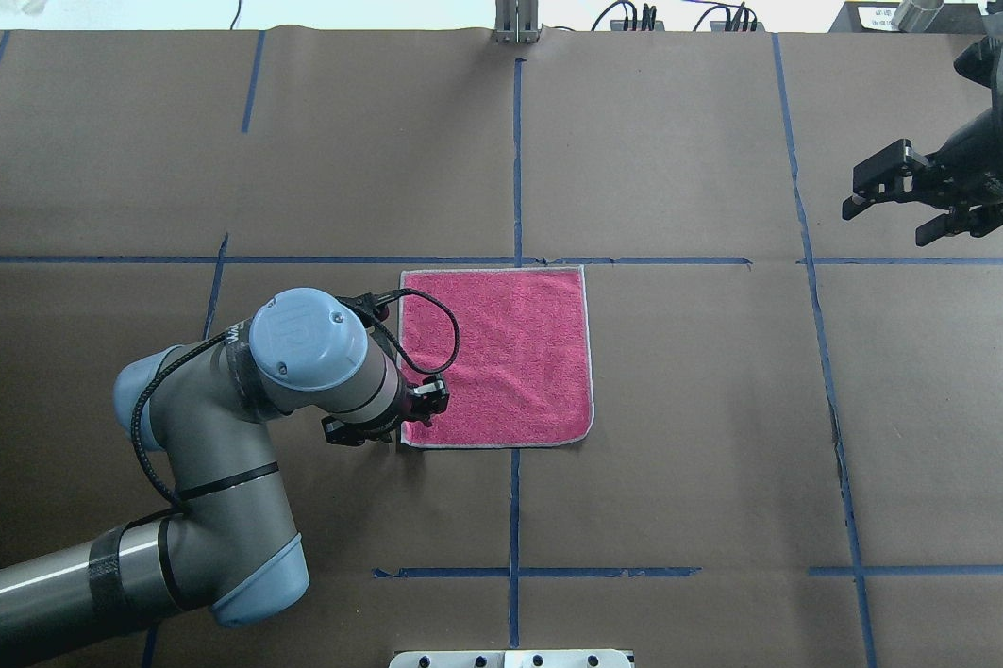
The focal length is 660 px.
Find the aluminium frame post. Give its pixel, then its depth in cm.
(516, 22), 99.2 cm
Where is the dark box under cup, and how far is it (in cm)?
(899, 16), 108.8 cm
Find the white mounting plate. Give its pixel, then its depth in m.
(569, 664), 0.710 m
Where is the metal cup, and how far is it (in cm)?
(911, 16), 107.9 cm
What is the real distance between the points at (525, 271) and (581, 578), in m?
0.396
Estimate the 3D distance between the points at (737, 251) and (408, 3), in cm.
76.6
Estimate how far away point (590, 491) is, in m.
0.791
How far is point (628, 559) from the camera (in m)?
0.763
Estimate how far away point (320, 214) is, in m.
0.924
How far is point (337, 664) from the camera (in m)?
0.721
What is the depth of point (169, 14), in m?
1.189
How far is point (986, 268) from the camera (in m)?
0.895
